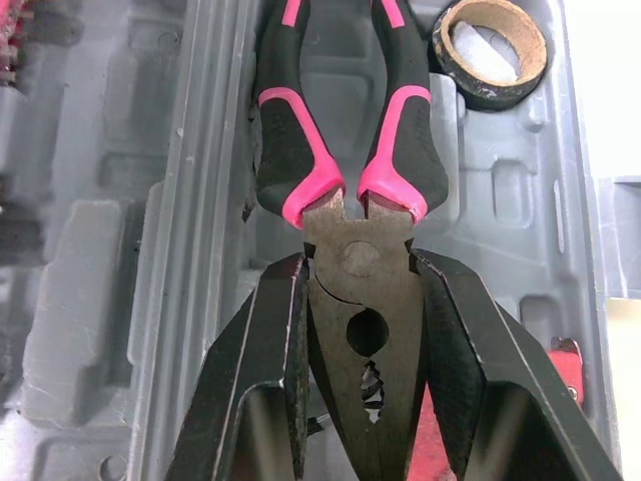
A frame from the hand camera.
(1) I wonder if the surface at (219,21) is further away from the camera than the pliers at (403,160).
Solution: Yes
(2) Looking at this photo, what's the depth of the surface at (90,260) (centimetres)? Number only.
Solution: 11.7
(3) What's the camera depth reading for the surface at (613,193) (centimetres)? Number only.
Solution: 13.3
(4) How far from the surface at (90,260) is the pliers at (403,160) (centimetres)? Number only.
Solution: 9.5
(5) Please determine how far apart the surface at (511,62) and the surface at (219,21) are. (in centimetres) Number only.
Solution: 10.3
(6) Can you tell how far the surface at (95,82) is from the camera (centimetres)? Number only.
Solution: 13.5
